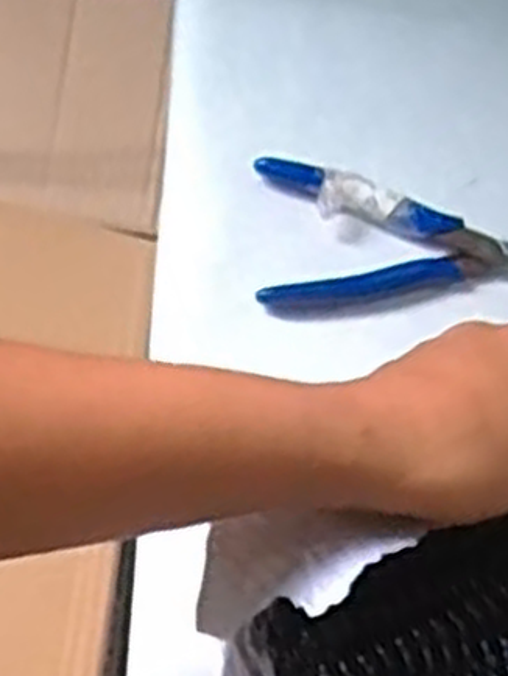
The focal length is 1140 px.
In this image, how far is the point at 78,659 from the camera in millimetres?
551

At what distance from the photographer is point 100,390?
0.32 meters

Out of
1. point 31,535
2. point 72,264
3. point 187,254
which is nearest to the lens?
point 31,535

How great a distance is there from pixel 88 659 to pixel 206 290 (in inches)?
7.62

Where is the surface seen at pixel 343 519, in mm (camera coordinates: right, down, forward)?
(29, 58, 360)

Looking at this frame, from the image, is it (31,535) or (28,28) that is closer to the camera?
(31,535)

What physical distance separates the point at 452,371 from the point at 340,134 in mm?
214

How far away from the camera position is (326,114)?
1.776 ft

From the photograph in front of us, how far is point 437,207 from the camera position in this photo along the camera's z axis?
1.698 ft

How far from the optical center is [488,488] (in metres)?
0.35

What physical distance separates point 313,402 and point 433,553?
0.07m

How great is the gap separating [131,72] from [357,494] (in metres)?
0.39

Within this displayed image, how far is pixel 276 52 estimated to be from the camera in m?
0.56

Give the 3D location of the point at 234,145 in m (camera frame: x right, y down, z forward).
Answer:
(-0.009, -0.088, 0.531)

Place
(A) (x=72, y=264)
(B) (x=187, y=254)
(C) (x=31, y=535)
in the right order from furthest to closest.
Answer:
1. (A) (x=72, y=264)
2. (B) (x=187, y=254)
3. (C) (x=31, y=535)

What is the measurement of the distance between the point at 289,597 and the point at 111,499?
0.07 m

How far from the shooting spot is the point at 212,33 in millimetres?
557

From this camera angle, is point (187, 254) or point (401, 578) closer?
point (401, 578)

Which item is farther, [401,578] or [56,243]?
[56,243]

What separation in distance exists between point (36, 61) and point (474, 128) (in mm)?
265

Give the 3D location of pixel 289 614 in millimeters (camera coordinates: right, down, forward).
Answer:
(11, 87, 355)

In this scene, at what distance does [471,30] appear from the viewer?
56.5cm

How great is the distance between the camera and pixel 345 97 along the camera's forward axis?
0.55m
